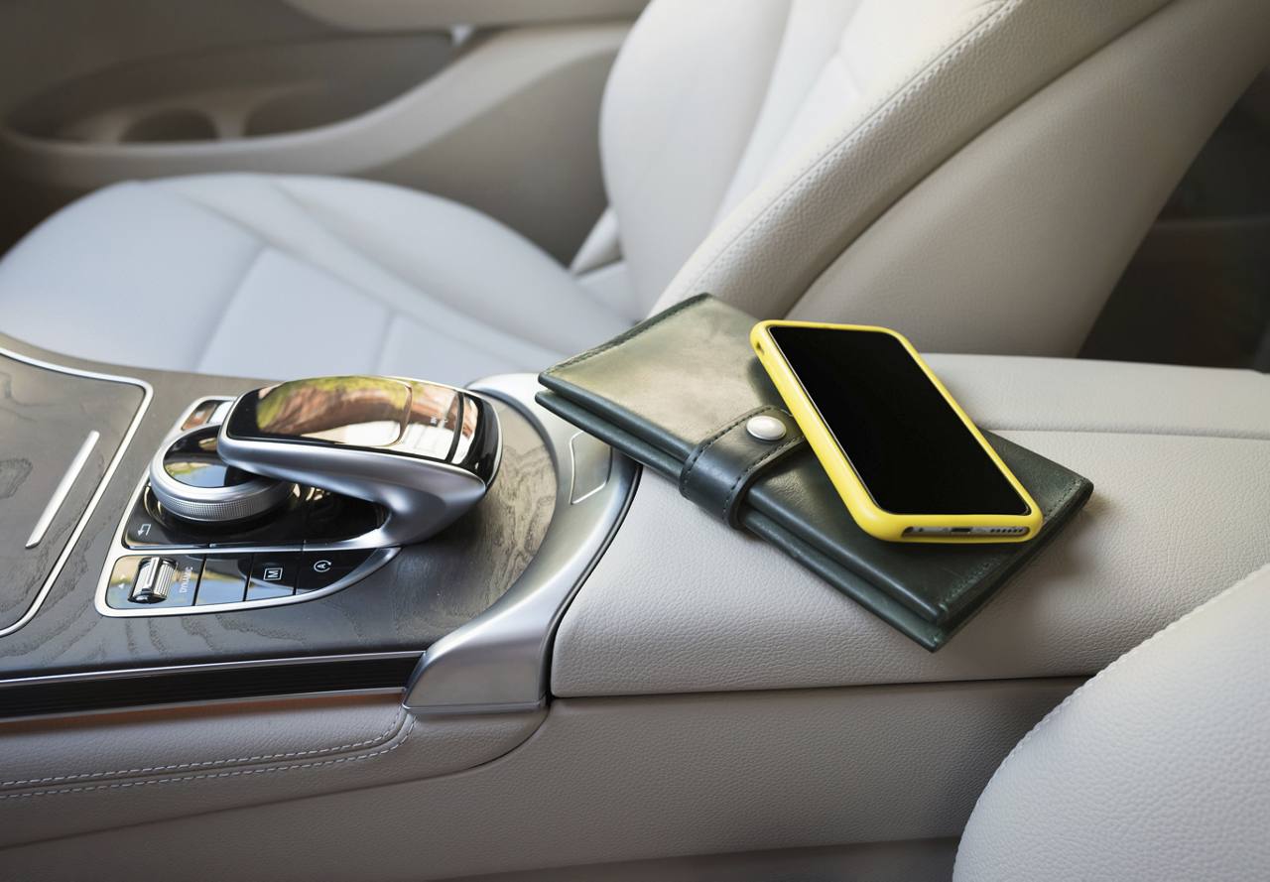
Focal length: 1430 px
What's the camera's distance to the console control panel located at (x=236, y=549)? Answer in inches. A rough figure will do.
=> 21
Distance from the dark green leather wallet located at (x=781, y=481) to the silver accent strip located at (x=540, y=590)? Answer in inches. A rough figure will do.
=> 4
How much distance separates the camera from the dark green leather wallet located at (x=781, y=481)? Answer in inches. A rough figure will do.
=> 20
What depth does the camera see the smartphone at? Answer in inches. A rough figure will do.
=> 20
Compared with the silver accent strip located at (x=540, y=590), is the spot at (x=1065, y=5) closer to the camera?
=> no
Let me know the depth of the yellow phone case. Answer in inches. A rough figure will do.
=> 19
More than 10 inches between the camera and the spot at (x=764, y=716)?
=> yes
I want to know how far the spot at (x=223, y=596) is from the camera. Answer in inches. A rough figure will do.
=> 20
